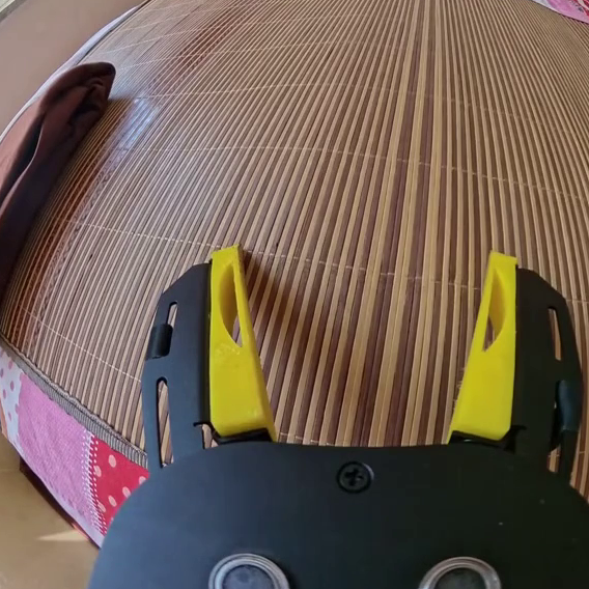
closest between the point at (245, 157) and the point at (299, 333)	the point at (299, 333)
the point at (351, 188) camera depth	22.9 centimeters
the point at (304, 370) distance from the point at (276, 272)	7.4 centimeters
